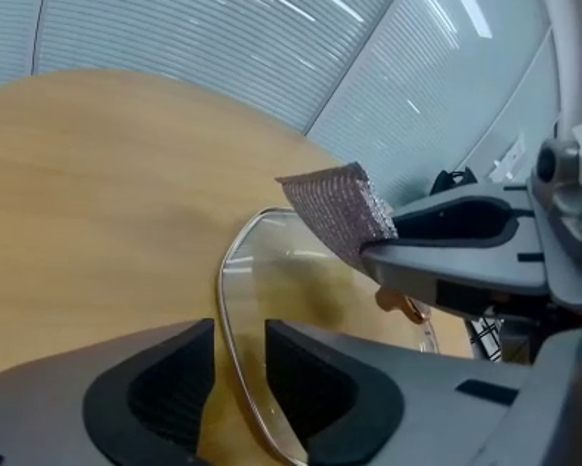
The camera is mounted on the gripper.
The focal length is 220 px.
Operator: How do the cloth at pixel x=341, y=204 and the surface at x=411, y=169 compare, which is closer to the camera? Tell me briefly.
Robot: The cloth at pixel x=341, y=204, by the look of it.
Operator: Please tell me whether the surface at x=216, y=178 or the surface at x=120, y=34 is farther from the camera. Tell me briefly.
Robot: The surface at x=120, y=34 is more distant.
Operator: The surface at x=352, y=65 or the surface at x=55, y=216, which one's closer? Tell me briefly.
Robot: That's the surface at x=55, y=216.
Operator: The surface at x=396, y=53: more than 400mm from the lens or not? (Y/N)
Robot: Y
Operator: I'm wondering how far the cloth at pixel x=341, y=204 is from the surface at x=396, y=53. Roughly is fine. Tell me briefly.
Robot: 943mm or so.
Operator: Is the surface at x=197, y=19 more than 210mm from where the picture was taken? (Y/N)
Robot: Y
